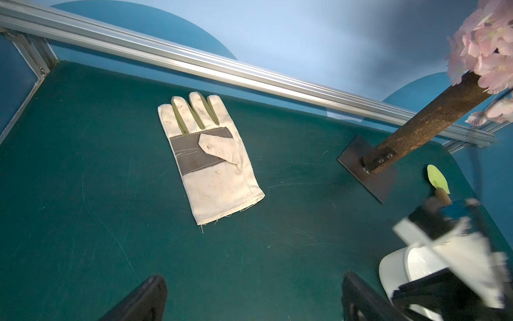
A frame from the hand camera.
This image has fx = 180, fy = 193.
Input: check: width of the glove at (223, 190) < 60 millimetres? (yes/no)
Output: no
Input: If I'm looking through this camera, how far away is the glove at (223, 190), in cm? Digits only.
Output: 30.8
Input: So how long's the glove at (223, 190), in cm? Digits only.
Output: 22.3
